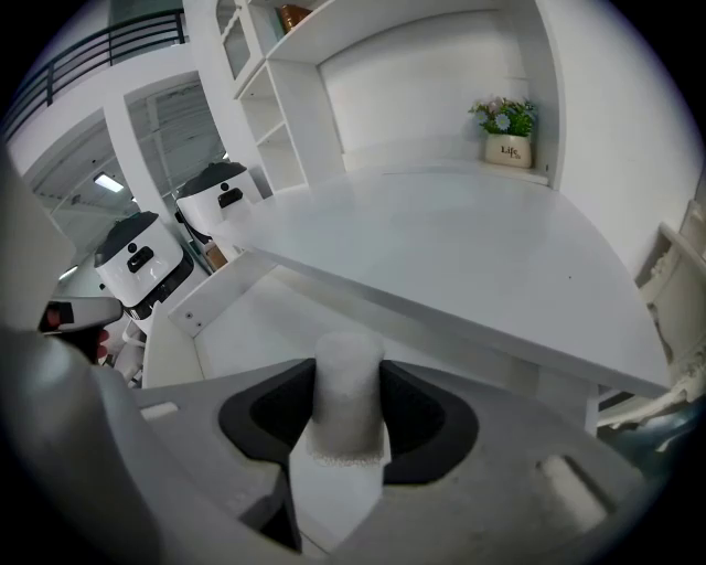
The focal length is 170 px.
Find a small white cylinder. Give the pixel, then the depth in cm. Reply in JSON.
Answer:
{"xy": [349, 390], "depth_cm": 8.1}

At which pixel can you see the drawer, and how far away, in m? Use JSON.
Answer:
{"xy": [237, 322], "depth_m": 0.294}

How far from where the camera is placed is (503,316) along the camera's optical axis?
62mm

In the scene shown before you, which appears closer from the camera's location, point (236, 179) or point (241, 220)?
point (241, 220)

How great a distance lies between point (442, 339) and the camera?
0.184 meters

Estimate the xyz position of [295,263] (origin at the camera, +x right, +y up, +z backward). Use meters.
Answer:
(-0.050, 0.016, -0.149)

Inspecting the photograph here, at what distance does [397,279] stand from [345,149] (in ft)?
2.528

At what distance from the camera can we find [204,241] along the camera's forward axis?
0.853 metres

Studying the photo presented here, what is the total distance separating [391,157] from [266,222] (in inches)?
20.62

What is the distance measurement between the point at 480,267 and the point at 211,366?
0.388 metres

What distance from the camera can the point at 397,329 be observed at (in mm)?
211

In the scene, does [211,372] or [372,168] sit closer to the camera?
[211,372]

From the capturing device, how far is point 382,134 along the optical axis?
49.4 cm

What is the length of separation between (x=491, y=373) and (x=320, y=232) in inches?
9.77

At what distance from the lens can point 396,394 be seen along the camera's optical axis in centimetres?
7.3

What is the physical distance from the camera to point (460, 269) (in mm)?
92

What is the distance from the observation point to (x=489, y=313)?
6.5 cm

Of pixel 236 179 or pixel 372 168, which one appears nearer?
pixel 372 168

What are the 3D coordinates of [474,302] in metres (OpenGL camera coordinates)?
(0.063, -0.011, -0.072)
